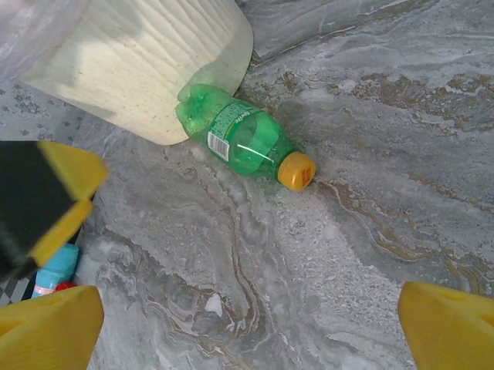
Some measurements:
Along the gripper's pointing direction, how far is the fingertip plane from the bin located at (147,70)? Around 24.6 cm forward.
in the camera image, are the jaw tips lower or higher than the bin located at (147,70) In the camera image, the jaw tips appear lower than the bin located at (147,70).
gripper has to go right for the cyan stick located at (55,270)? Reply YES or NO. NO
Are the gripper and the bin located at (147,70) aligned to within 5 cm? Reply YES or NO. NO
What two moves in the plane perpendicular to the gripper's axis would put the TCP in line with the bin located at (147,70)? Move 10.0 cm left and 4.8 cm up.
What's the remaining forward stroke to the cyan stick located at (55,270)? Around 25.9 cm to go.
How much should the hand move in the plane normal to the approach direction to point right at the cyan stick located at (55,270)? It's 26.9 cm left and 21.5 cm down.
